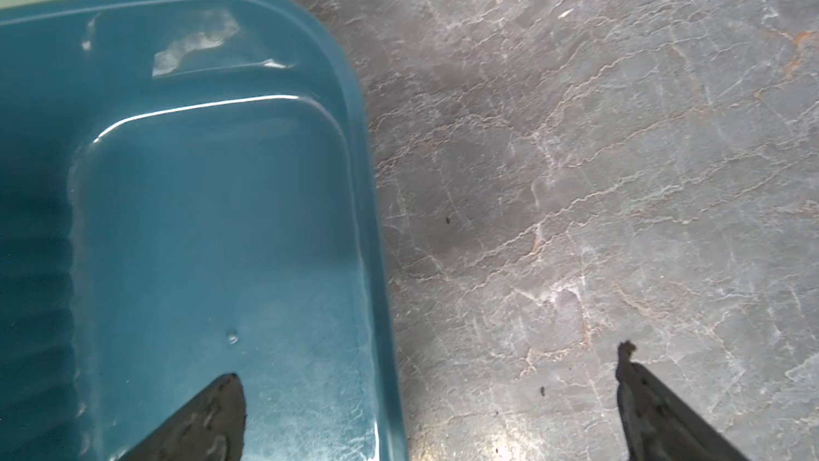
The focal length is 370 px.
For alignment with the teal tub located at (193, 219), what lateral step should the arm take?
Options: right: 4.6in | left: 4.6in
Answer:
left: 4.6in
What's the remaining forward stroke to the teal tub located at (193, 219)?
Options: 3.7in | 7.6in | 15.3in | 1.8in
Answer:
3.7in
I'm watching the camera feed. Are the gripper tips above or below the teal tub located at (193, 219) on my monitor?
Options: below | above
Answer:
below
